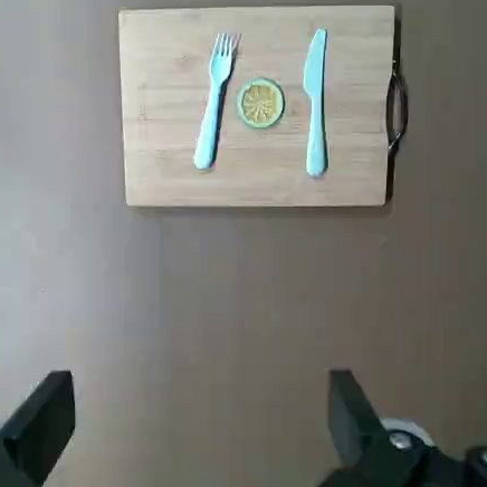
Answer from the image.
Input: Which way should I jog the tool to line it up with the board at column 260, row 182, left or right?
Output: right
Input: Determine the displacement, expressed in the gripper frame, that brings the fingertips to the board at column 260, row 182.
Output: 4.8 cm right / 6.0 cm up / 40.5 cm forward
